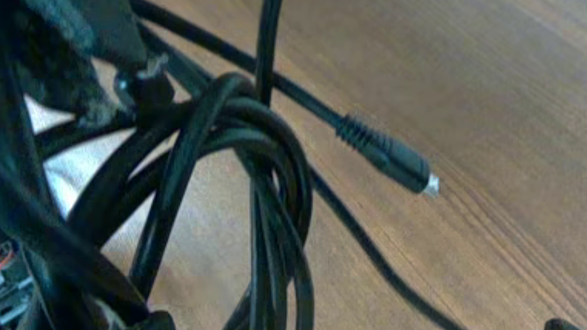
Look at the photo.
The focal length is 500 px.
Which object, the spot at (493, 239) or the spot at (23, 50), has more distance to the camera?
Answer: The spot at (493, 239)
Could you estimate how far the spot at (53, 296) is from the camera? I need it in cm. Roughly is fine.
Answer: Approximately 9 cm
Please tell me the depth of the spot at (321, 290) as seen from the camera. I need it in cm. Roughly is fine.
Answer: Approximately 45 cm
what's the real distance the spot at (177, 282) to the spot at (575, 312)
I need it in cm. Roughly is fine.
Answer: Approximately 35 cm
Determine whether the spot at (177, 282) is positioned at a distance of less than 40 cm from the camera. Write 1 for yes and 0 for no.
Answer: 0
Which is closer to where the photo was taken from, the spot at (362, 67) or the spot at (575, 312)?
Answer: The spot at (575, 312)
